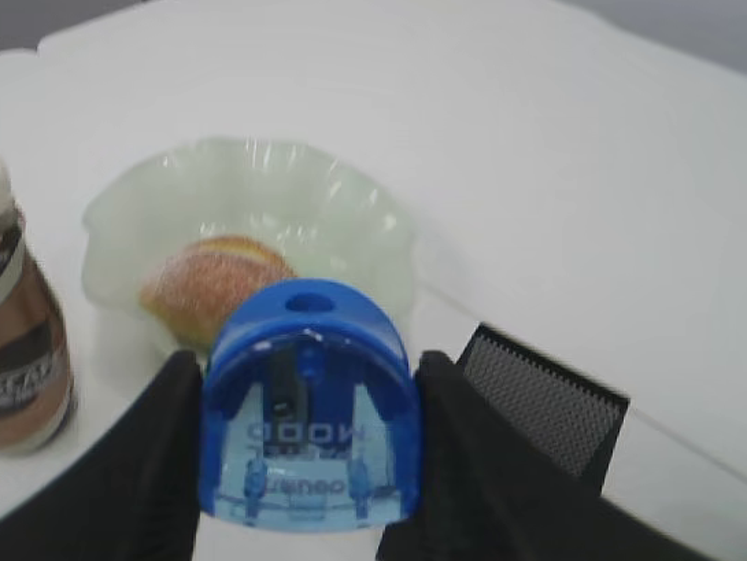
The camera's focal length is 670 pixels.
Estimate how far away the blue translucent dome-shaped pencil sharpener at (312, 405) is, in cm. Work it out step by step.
Real size ≈ 4.1 cm
Edges: (307, 531), (317, 281)
Apparent size = √((317 - 307)² + (531 - 281)²) = 250 px
Distance from the camera = focal length · real size / apparent size = 670 · 4.1 / 250 = 11.0 cm
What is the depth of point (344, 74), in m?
0.737
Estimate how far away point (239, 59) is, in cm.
74.0
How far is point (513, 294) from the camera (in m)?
0.504
